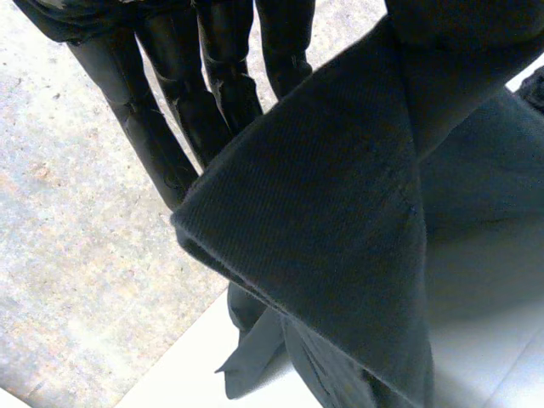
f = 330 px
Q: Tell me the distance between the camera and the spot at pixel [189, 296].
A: 69.4 cm
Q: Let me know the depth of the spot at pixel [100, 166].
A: 62.5 cm
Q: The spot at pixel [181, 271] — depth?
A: 68.5 cm
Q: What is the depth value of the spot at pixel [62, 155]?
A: 60.3 cm
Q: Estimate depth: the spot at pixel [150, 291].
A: 66.9 cm
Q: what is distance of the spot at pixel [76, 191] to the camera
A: 61.5 cm
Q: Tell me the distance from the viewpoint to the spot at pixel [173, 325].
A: 68.7 cm
